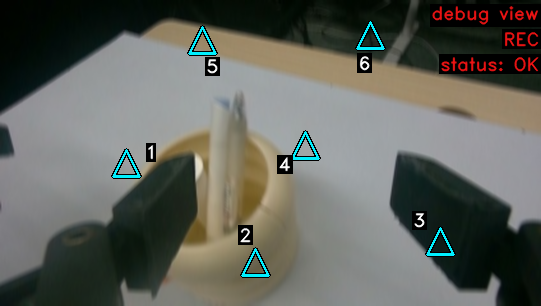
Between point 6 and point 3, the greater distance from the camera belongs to point 6.
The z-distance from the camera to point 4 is 0.294 meters.
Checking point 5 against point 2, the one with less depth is point 2.
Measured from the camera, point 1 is 0.307 meters away.
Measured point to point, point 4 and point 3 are 0.223 meters apart.
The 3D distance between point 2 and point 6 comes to 1.608 meters.
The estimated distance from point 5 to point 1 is 0.283 meters.
